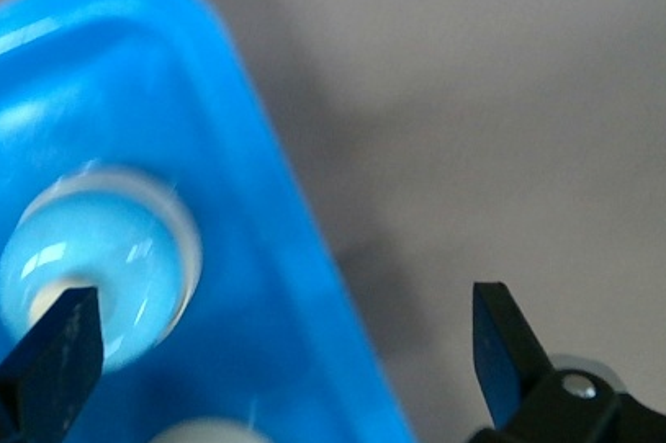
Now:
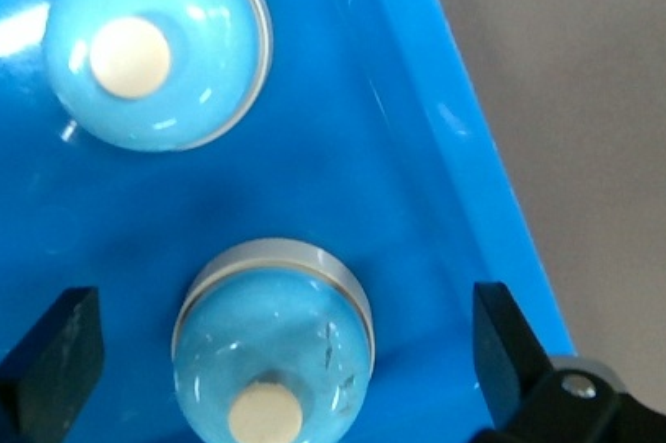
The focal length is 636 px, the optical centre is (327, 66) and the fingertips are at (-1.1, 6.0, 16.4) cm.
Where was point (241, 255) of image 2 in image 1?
[185, 435]
